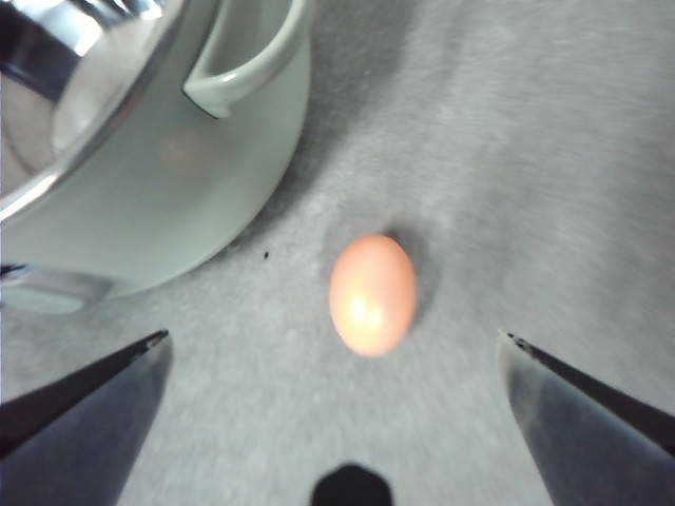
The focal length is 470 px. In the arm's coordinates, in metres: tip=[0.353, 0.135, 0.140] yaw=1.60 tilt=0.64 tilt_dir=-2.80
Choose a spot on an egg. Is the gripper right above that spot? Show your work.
Egg: pixel (371, 293)
Spot straight below the gripper: (389, 352)
Offset right in the image: about -0.006 m
Offset up in the image: about 0.026 m
Image right, in the arm's axes = (cos(yaw), sin(yaw)) = (cos(1.60), sin(1.60)) = (-0.029, 1.000)
Image up, in the arm's axes = (-sin(yaw), cos(yaw)) = (-1.000, -0.029)
Move = offset right * image right + offset up * image up = -0.006 * (-0.029, 1.000) + 0.026 * (-1.000, -0.029) = (-0.026, -0.007) m
Goal = tip + move = (0.353, 0.135) + (-0.026, -0.007) = (0.327, 0.128) m
Length of the move = sqrt((-0.026)^2 + (-0.007)^2) = 0.027 m
Lined up (within 0.02 m)? 0.027 >= 0.02, so no
